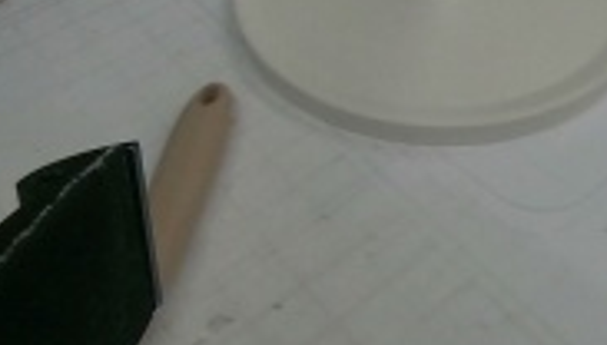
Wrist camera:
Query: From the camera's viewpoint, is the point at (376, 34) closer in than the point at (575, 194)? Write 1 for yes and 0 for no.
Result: 0
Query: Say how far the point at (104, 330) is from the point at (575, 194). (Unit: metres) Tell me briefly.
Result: approx 0.232 m
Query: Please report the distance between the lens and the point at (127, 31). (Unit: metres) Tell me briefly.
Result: Looks like 0.369 m.
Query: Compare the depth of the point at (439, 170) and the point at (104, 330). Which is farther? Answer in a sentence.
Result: That would be the point at (439, 170).
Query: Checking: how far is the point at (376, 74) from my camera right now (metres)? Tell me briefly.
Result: Somewhere near 0.316 m.
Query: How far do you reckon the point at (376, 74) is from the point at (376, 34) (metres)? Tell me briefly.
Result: Somewhere around 0.026 m.
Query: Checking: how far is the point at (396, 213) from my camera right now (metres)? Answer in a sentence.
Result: I'd estimate 0.282 m.
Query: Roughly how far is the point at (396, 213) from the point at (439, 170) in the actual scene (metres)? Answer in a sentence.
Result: My estimate is 0.028 m.
